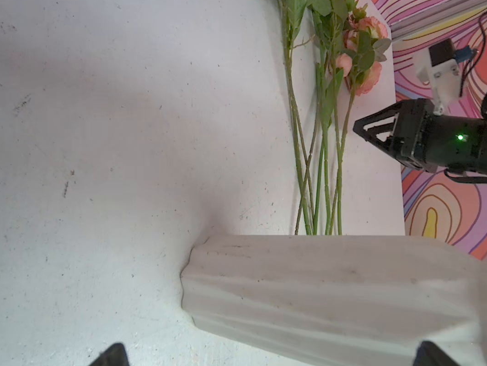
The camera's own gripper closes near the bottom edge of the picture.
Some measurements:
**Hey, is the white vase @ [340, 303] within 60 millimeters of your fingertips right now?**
nope

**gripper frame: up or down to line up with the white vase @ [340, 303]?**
down

